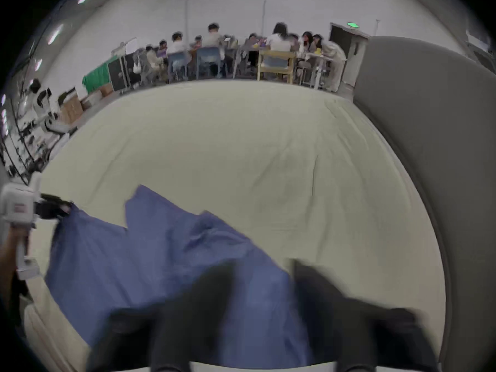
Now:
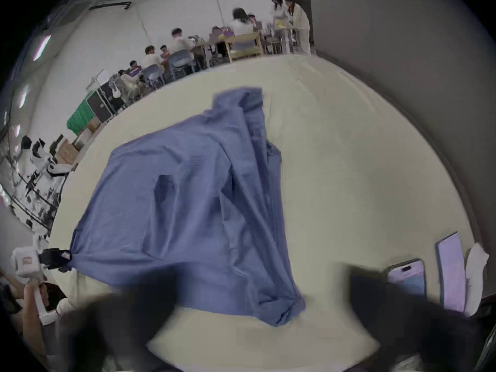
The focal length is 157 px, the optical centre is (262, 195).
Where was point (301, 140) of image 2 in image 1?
[342, 269]
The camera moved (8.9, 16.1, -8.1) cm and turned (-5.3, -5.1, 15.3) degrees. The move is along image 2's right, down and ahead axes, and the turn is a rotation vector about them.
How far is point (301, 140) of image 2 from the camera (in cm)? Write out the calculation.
Same point in image 1: (342, 269)
Lens distortion: too large to triangulate
Estimated depth ≈ 28.1 cm
